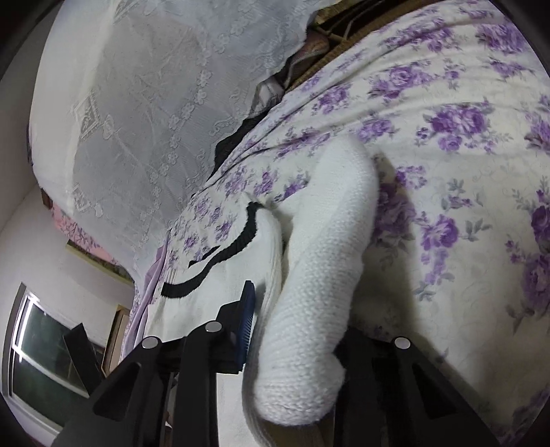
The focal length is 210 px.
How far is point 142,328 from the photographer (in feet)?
1.55

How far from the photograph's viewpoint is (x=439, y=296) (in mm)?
63

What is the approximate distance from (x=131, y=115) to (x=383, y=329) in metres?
0.76

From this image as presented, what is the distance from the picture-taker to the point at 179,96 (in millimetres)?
444

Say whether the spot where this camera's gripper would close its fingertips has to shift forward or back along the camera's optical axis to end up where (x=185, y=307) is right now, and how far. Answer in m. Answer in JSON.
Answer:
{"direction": "forward", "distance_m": 0.116}

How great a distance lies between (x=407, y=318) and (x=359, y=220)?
5.1 centimetres

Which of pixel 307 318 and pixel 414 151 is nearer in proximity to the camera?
pixel 307 318

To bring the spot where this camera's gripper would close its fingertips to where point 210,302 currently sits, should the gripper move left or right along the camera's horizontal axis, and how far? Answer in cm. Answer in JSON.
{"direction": "left", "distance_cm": 6.6}

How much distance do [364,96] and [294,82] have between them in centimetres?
33.0

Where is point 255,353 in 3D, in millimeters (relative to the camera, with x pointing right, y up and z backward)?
(-9, -53, -82)

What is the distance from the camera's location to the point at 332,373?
6.0 centimetres

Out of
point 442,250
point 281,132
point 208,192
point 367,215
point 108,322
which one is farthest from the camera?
point 108,322

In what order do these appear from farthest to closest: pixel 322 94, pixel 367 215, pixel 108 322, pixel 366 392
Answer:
pixel 108 322, pixel 322 94, pixel 367 215, pixel 366 392

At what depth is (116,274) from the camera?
1403 millimetres

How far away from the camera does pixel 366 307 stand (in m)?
0.09

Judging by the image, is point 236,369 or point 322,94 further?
point 322,94

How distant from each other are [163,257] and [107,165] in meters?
0.43

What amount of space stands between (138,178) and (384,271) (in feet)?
2.66

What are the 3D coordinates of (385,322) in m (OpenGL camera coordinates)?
(0.050, -0.041, -0.082)

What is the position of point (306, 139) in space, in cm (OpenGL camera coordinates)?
(3.5, 11.1, -23.0)

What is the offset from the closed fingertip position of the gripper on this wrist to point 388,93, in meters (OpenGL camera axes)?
(0.102, 0.167, -0.014)

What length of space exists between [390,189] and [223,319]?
11.6 centimetres

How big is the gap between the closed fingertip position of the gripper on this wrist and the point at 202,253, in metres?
0.25

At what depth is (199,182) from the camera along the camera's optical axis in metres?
0.66

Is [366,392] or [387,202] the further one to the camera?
[387,202]

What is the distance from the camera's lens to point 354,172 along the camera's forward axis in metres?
0.11

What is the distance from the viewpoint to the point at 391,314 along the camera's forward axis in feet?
0.27
